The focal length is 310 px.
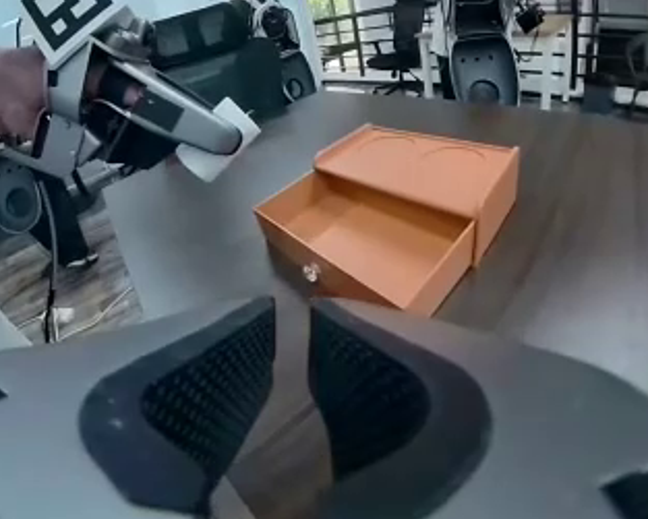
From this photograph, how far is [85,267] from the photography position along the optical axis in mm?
1724

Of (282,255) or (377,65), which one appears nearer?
(282,255)

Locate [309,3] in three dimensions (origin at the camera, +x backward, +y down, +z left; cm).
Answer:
(-335.0, -351.5, 12.1)

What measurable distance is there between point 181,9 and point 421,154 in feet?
12.24

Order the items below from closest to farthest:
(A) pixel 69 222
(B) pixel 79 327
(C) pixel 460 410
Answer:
(C) pixel 460 410 → (B) pixel 79 327 → (A) pixel 69 222

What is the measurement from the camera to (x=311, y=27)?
11.669ft

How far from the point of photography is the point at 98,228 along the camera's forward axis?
2.07m

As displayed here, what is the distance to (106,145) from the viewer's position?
20.5cm

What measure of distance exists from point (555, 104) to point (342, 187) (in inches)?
109.64

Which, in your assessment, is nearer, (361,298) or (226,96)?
(361,298)

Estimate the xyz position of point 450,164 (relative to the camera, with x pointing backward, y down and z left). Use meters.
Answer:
(-0.379, -0.114, -0.165)

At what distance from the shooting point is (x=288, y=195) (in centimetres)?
44.3

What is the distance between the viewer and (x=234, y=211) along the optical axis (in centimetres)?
52.7

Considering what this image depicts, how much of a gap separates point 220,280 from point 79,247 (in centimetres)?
198.2

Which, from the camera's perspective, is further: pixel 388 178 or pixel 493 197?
pixel 388 178

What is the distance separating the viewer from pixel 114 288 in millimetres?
1575

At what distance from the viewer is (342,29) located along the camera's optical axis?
3.63m

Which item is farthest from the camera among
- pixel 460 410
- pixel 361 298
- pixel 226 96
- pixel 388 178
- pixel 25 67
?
pixel 226 96

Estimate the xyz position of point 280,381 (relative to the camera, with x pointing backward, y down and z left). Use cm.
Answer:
(-30.1, 11.5, 3.8)

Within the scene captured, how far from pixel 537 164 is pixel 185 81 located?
96.9cm

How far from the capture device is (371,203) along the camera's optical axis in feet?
1.45

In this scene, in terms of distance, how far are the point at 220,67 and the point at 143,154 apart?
82.6cm

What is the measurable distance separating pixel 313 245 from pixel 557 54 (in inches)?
114.70
